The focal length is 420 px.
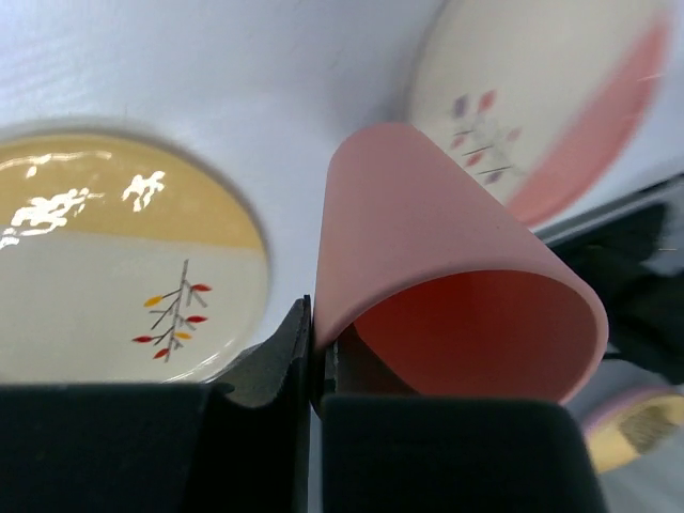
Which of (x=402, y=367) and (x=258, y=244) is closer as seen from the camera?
(x=402, y=367)

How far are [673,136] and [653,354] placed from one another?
0.656 feet

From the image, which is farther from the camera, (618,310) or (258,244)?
(618,310)

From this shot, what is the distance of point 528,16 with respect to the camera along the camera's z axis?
0.26 m

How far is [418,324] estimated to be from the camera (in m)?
0.18

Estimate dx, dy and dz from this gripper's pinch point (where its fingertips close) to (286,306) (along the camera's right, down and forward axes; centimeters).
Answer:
(-3.7, 2.0, 18.5)

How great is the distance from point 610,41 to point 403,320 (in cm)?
26.6

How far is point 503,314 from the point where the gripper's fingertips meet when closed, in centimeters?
6.9

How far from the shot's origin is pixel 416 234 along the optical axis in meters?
0.12

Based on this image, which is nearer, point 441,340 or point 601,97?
point 441,340

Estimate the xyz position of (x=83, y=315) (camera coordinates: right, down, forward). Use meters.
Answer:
(-0.172, 0.038, 0.278)

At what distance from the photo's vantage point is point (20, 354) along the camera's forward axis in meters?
0.28

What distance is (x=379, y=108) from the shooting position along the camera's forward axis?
0.27 meters

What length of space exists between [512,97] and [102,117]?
0.26 meters

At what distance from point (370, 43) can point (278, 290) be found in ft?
0.60

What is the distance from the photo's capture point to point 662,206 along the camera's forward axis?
407mm

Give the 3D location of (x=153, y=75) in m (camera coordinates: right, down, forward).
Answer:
(-0.100, -0.098, 0.222)

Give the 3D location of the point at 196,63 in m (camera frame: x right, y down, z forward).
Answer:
(-0.078, -0.106, 0.225)

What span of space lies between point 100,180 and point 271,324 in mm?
164

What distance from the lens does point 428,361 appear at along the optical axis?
16.5cm

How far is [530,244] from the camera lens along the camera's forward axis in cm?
11.0

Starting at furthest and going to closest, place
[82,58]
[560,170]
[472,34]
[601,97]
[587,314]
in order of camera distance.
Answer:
1. [560,170]
2. [601,97]
3. [472,34]
4. [82,58]
5. [587,314]

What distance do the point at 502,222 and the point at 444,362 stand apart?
6.6 centimetres

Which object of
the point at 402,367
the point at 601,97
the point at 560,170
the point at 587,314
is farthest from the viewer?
the point at 560,170

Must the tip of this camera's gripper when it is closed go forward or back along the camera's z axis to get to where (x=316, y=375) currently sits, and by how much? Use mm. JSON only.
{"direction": "back", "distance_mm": 66}

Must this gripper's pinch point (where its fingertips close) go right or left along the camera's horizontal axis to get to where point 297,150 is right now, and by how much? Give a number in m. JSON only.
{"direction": "left", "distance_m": 0.022}

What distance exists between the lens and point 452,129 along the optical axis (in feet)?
0.95
